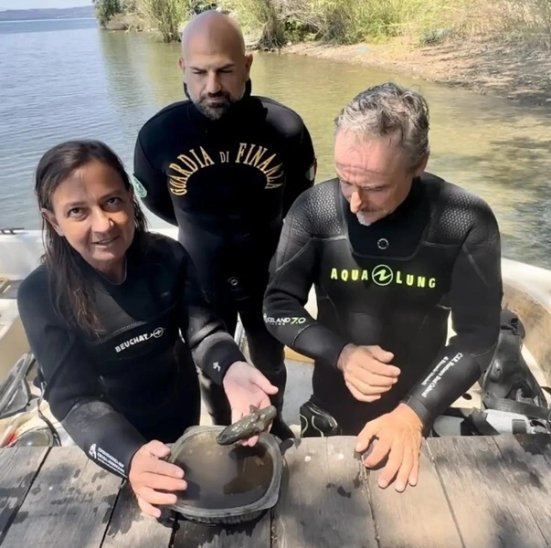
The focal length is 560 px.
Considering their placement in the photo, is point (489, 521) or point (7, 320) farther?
point (7, 320)

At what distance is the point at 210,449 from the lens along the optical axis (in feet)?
3.56

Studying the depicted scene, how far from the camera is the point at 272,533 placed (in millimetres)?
1008

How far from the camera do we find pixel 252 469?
1.06m

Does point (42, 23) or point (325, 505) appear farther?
point (42, 23)

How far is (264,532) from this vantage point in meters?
1.01

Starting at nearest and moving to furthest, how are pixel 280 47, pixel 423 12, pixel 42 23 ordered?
pixel 423 12 → pixel 280 47 → pixel 42 23

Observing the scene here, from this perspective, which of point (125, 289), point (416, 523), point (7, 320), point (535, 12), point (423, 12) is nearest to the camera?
point (416, 523)

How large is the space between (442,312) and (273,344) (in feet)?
2.99

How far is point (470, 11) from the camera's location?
13.8 m

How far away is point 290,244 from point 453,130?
321 inches

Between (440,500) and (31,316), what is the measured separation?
3.15 ft

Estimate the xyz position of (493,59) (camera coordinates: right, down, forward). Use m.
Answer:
(4.75, -4.66, 12.27)

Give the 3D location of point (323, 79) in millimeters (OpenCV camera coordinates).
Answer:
(1115, -4492, 12984)

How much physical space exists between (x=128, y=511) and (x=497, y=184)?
682 centimetres

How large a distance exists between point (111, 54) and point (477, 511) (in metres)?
22.4

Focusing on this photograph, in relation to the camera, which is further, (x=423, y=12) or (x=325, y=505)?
(x=423, y=12)

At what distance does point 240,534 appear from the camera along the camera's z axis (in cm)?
101

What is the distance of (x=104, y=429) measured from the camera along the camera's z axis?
3.83 feet

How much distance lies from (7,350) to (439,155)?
261 inches

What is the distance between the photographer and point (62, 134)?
9453mm

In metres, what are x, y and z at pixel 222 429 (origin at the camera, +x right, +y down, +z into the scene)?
(-0.10, 0.30, 1.09)

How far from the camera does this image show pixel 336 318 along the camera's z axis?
5.24 feet
